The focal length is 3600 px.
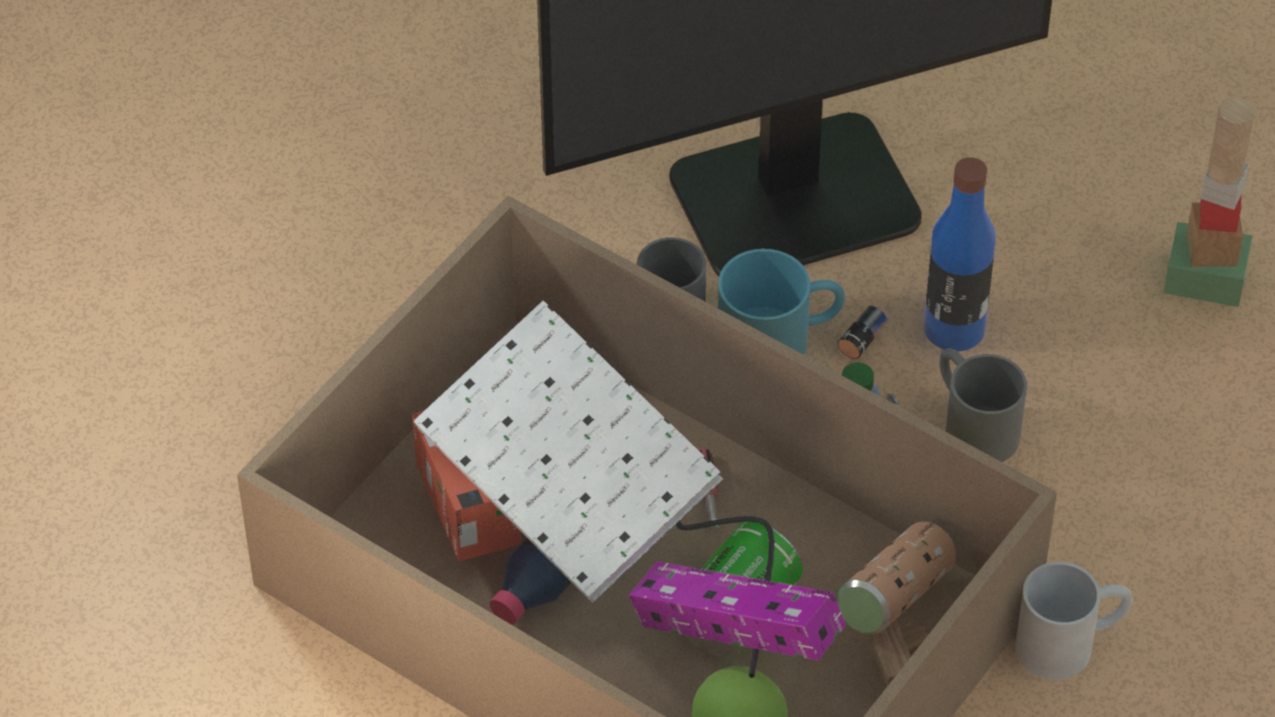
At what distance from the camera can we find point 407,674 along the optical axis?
3.237 metres

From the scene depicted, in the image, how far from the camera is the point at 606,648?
10.695 ft

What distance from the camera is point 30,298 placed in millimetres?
3522

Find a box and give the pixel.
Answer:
[738,610]

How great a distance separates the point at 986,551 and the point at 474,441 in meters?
0.476

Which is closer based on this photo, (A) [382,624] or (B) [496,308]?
(A) [382,624]

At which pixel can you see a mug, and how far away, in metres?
(1063, 619), 3.277 metres

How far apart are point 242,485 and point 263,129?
589 mm

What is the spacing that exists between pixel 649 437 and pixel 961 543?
312mm

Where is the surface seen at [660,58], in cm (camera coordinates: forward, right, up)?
(336.1, 2.2, 28.0)

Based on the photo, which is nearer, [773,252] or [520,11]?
[773,252]

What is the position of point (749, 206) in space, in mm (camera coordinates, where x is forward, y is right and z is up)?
(3580, 111, 152)

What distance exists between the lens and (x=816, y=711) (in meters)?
3.217

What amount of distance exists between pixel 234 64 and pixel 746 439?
0.720 metres

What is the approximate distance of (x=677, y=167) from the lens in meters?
3.612

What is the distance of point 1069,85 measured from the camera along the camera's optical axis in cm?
369.4

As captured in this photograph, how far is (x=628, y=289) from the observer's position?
10.958ft

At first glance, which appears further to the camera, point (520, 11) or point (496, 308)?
point (520, 11)

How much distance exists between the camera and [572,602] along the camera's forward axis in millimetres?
3291
